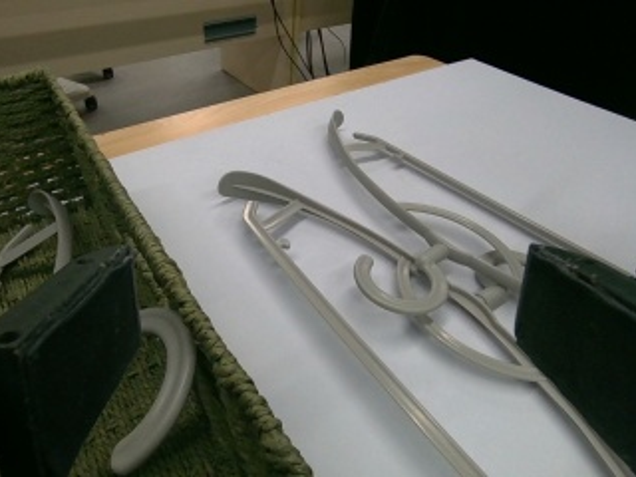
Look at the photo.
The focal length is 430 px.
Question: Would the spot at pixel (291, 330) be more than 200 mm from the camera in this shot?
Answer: yes

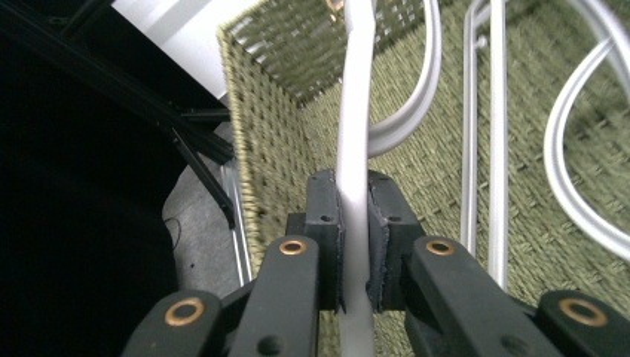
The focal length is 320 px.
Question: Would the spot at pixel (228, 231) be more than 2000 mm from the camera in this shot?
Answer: no

